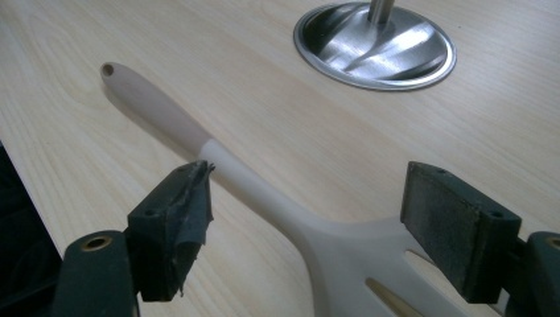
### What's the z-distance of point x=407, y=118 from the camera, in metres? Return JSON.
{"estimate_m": 0.210}

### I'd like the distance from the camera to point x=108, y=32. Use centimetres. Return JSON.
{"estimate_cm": 26.3}

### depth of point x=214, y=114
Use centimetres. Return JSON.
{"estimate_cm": 20.7}

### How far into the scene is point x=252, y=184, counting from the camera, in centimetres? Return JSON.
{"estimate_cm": 17.4}

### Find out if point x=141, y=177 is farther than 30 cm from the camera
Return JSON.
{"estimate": false}

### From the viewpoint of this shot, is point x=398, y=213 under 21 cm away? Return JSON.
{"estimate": true}

